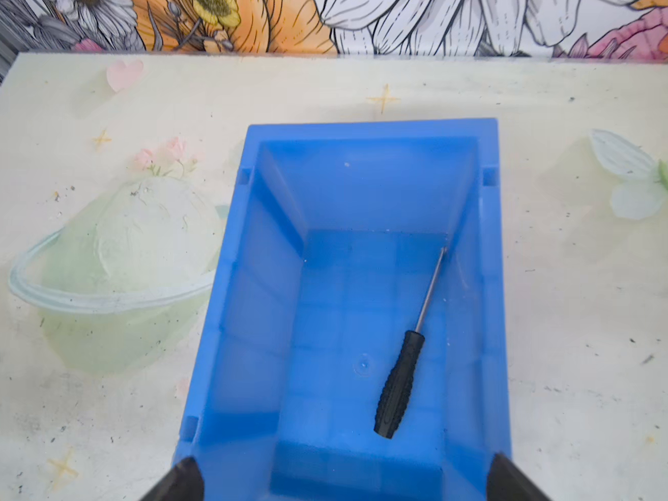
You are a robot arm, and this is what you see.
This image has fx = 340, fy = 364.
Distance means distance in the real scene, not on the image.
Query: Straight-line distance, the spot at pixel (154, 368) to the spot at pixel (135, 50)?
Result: approx. 42.0 cm
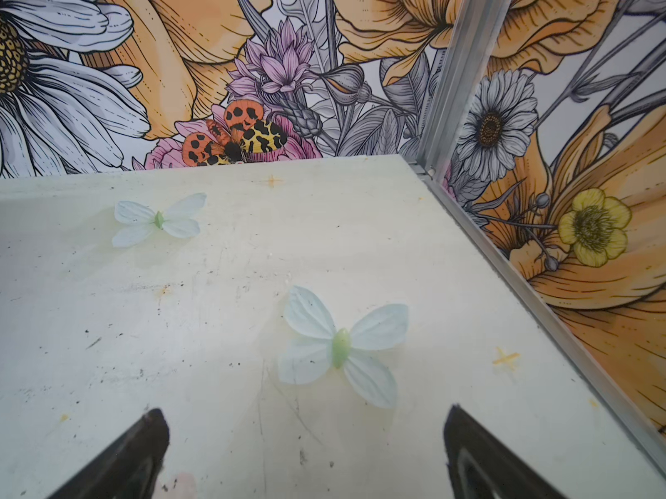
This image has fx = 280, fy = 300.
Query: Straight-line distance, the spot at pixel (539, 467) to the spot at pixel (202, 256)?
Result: approx. 28.5 cm
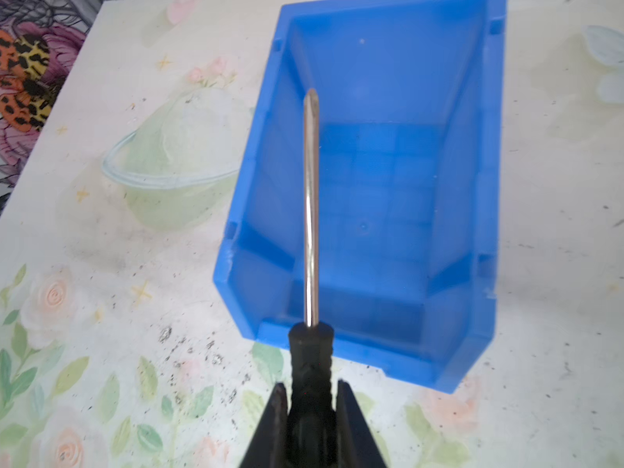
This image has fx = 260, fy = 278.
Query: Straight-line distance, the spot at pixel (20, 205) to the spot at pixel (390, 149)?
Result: approx. 54.4 cm
